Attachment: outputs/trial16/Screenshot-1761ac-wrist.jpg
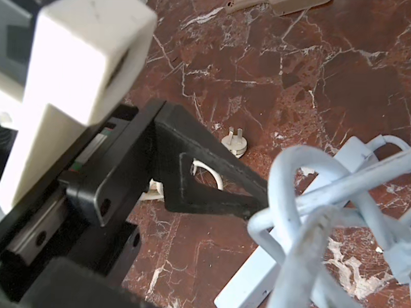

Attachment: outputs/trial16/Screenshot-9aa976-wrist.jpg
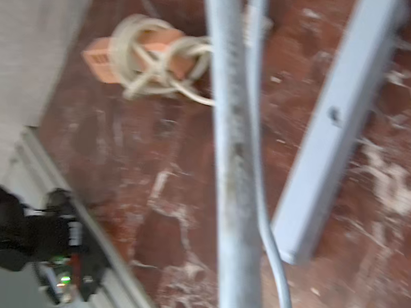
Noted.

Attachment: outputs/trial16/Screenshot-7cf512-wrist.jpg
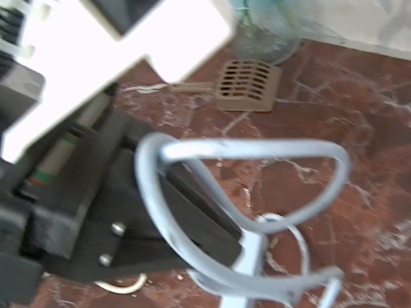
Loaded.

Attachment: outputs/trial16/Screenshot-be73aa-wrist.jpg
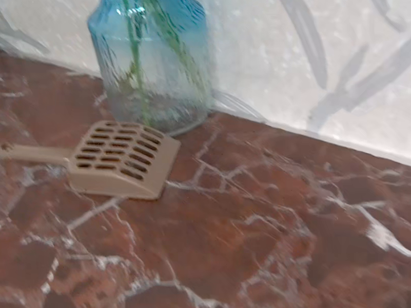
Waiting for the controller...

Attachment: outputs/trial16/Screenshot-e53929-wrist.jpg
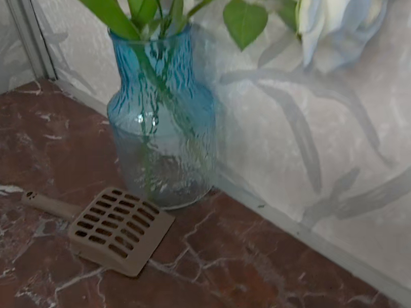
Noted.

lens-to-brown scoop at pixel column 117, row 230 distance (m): 0.394
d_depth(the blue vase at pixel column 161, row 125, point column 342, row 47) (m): 0.178
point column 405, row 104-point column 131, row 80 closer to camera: point column 405, row 104
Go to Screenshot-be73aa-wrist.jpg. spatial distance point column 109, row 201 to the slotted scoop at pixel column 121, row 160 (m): 0.038
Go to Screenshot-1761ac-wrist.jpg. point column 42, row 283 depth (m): 0.131
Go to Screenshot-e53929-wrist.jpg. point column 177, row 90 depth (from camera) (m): 0.385
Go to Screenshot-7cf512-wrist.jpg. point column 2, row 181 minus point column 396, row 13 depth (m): -0.375
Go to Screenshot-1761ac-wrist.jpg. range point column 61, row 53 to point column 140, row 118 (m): 0.087
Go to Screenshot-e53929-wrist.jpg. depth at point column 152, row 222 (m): 0.412
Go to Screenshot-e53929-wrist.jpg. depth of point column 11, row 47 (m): 0.696
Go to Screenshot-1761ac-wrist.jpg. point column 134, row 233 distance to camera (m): 0.183
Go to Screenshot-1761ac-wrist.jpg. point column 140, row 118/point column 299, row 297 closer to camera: point column 299, row 297
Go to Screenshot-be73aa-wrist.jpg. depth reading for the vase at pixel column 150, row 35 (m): 0.369
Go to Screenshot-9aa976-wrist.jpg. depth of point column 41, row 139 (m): 0.721
